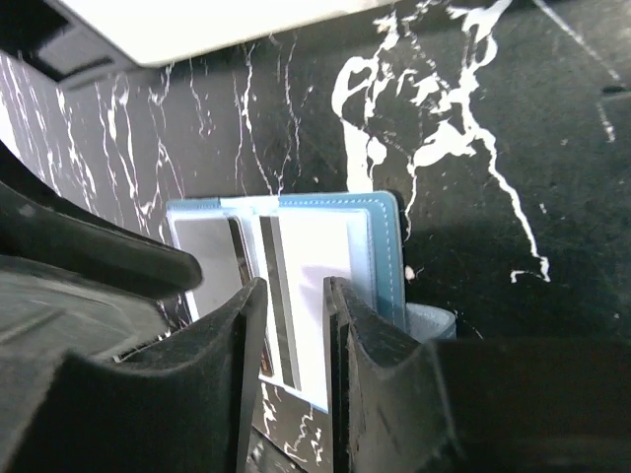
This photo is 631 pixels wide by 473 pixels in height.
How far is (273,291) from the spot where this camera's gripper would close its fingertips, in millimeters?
37

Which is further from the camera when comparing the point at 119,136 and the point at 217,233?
the point at 119,136

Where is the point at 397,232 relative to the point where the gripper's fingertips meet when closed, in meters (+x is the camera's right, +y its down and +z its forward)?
(0.036, -0.020, -0.017)

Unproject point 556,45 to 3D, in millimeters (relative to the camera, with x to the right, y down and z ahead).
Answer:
(56, -45, 89)

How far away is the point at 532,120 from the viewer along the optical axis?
0.096 m

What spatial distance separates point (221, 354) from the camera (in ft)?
0.249

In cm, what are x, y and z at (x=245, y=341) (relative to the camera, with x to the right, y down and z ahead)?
(-1.7, 2.5, 9.5)

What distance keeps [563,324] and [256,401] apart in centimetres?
18.9

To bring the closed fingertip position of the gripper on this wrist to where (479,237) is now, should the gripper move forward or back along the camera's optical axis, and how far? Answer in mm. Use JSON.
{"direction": "back", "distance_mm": 35}

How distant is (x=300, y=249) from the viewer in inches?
6.47

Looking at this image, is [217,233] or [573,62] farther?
[217,233]

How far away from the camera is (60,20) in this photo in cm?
22.5

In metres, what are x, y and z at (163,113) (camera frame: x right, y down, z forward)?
(-0.087, -0.072, 0.220)

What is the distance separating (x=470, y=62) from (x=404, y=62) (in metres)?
0.020

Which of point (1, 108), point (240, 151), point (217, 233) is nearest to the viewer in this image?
point (240, 151)

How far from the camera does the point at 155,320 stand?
0.454 feet

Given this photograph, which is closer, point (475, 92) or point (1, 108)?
point (475, 92)

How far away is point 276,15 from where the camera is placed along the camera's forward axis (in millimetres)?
104

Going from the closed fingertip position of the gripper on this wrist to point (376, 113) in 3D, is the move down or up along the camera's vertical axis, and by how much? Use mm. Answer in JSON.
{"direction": "up", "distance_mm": 58}

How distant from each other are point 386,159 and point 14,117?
1.762 feet

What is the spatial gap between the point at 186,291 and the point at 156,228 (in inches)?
4.55

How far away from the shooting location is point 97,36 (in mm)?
149

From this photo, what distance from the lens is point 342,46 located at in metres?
0.128

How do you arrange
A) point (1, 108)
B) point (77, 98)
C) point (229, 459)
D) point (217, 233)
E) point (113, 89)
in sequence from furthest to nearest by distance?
point (1, 108)
point (77, 98)
point (113, 89)
point (217, 233)
point (229, 459)

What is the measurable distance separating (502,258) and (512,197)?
0.018 meters

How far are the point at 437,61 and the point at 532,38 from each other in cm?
2.5

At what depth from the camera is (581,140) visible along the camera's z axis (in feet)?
0.297
